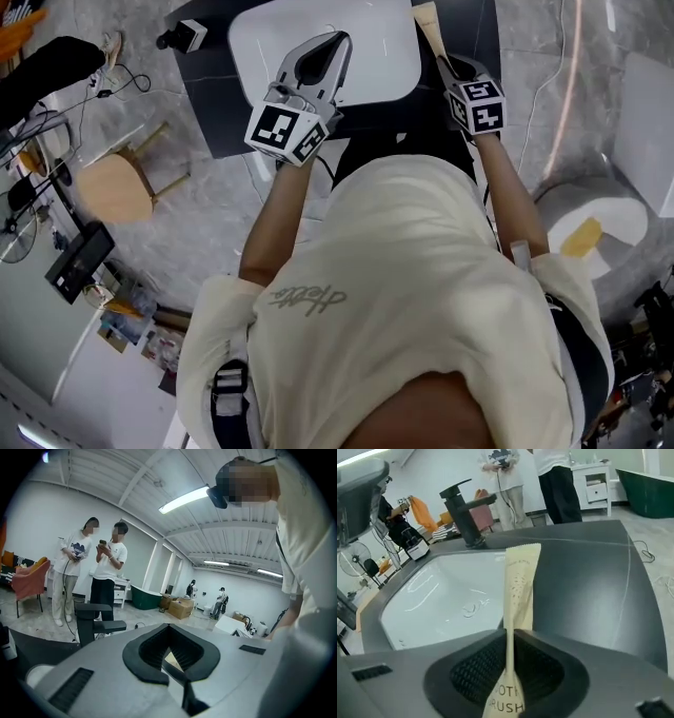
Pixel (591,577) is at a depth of 166 millimetres.
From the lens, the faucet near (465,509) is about 310 millimetres away.
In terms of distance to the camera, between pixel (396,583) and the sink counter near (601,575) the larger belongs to pixel (396,583).
